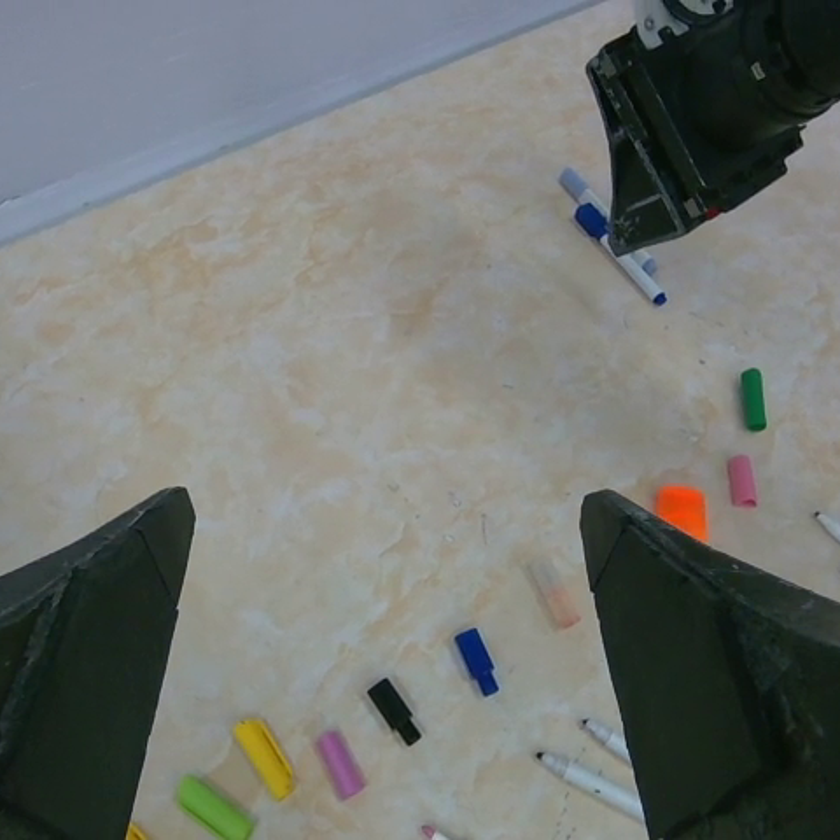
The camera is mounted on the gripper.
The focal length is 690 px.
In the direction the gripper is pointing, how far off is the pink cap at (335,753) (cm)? 1.0 centimetres
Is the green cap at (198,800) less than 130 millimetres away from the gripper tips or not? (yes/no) no
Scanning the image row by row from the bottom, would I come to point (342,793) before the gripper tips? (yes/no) yes
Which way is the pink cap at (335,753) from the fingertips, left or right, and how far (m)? left 0.026 metres
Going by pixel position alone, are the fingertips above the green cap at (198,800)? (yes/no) yes
